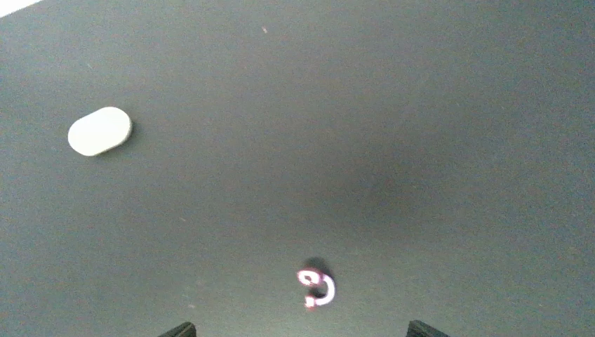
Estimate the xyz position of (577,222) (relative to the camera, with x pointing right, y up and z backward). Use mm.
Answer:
(175, -33, -185)

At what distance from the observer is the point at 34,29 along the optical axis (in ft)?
1.545

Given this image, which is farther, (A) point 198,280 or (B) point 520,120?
(A) point 198,280

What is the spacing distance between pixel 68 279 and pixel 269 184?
0.216 meters

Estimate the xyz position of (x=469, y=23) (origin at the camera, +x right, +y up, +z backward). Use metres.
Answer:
(0.147, 0.123, -0.253)

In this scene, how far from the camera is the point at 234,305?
0.230 meters

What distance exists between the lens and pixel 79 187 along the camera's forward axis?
322 millimetres

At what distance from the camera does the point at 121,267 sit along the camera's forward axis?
272mm

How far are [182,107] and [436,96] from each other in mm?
241

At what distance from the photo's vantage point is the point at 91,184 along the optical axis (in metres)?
0.318

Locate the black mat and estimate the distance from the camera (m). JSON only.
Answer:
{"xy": [99, 130], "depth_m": 0.309}

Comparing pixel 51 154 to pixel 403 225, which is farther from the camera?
pixel 51 154

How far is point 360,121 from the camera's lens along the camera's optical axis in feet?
0.822

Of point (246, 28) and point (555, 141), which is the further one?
point (246, 28)

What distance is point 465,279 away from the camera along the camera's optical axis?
19.2 cm

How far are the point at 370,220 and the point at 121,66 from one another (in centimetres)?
34.8

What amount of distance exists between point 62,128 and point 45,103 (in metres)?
0.062

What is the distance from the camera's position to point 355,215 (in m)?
0.226
